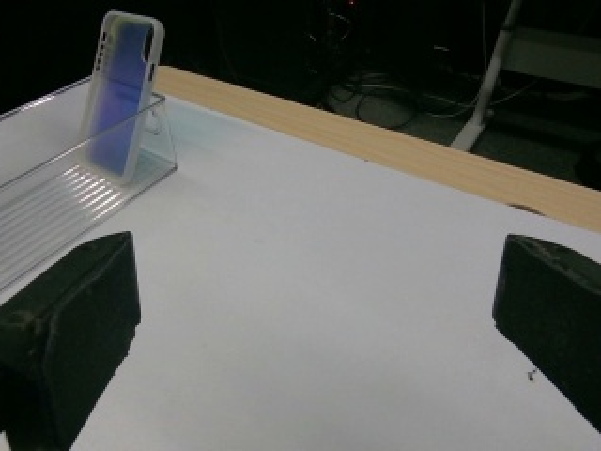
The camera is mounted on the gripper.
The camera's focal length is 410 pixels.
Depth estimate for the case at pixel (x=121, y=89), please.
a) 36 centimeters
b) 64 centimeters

a) 36 centimeters

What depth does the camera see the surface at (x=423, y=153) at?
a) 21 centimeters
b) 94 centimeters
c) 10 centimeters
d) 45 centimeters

d) 45 centimeters

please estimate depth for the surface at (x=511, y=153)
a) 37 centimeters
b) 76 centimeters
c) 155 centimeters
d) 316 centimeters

c) 155 centimeters

